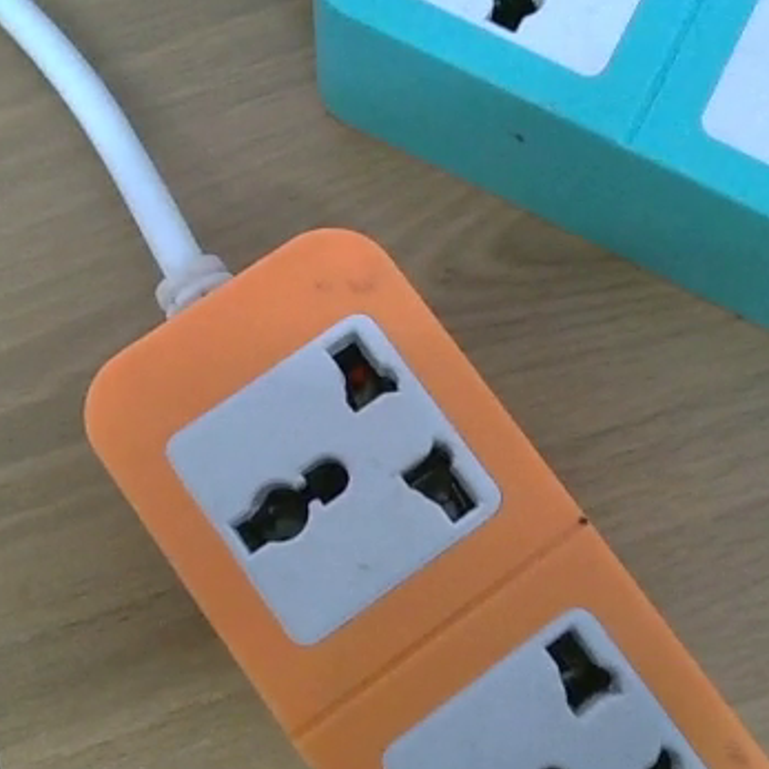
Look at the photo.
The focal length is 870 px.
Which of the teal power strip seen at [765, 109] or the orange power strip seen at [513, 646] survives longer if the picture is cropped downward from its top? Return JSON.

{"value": "the orange power strip"}

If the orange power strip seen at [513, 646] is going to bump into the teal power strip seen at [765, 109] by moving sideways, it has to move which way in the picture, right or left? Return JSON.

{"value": "right"}

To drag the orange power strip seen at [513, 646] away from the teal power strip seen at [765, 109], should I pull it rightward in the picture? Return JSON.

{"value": "no"}

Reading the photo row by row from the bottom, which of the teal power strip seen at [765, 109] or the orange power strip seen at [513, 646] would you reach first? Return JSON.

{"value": "the orange power strip"}

